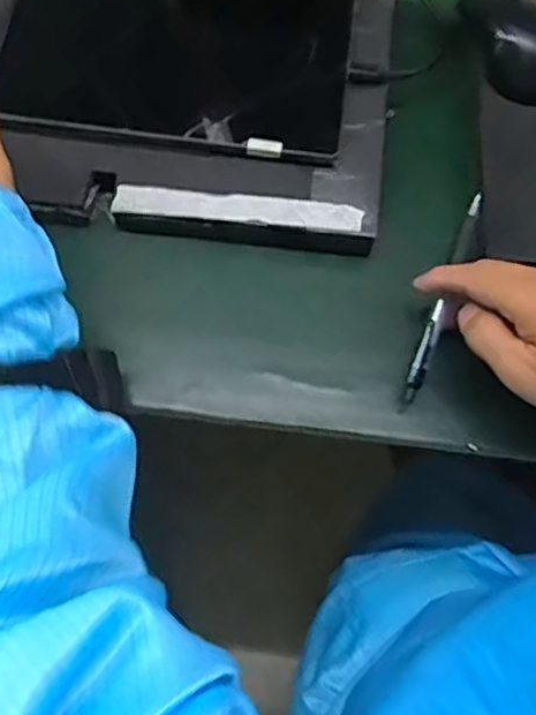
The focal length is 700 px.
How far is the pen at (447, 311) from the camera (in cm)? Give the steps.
Opposite edges: (481, 196), (403, 406)
True size across the line of sight ≈ 14.5 cm
Size in the image = sqrt((481 - 403)^2 + (406 - 196)^2) = 224 px
Depth = focal length * true size / size in the image = 700 * 14.5 / 224 = 45.3 cm
